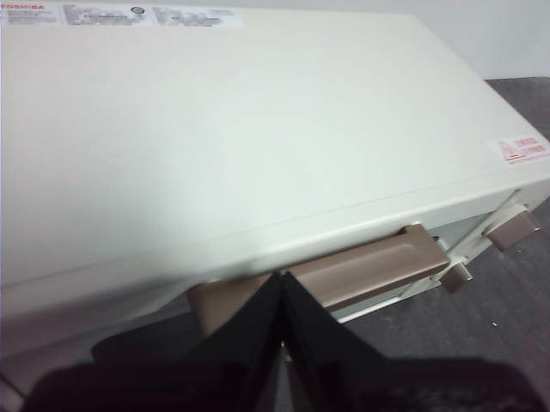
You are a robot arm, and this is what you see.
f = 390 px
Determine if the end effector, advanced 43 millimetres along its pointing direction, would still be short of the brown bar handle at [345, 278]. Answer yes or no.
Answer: yes
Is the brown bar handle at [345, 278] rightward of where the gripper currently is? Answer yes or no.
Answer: yes
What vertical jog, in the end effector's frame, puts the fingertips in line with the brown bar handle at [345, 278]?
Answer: down 25 millimetres
